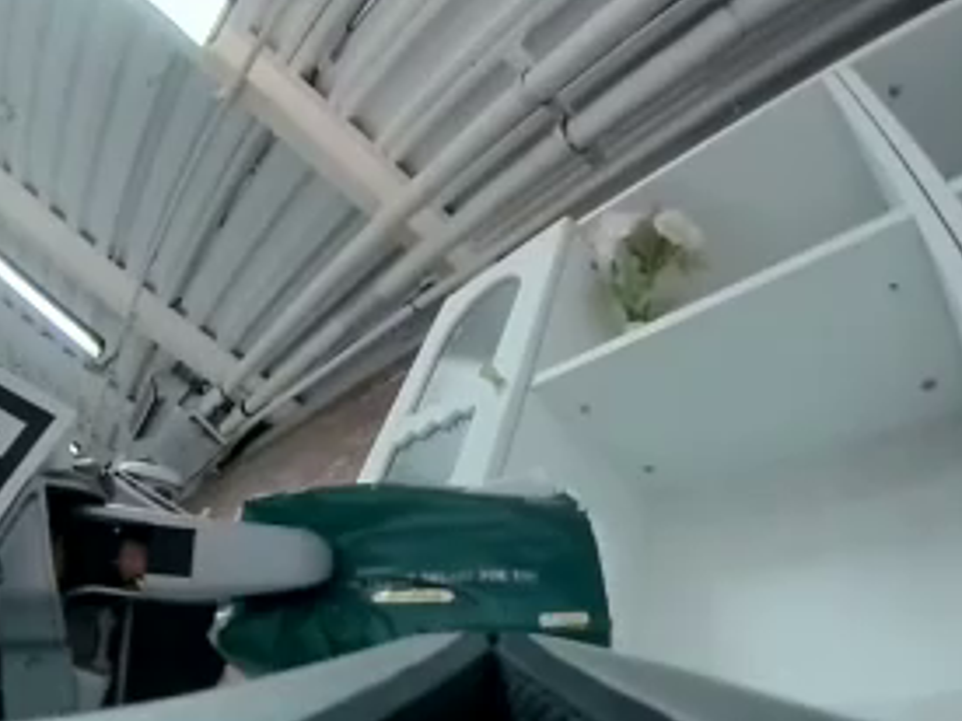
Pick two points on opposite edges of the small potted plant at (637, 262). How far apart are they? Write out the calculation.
Physical size ≈ 13.9 cm
Opposite edges: (602, 282), (696, 229)
Size in pixels = √((696 - 602)² + (282 - 229)²) = 108 px
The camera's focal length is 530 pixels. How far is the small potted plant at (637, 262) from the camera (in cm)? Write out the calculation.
Depth = focal length × physical size / size in pixels = 530 × 13.9 / 108 = 68.2 cm
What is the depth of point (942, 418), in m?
0.426
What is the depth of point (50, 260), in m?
2.892
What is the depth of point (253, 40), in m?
1.653
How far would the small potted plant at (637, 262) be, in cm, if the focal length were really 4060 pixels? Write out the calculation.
Depth = focal length × physical size / size in pixels = 4060 × 13.9 / 108 = 522.5 cm
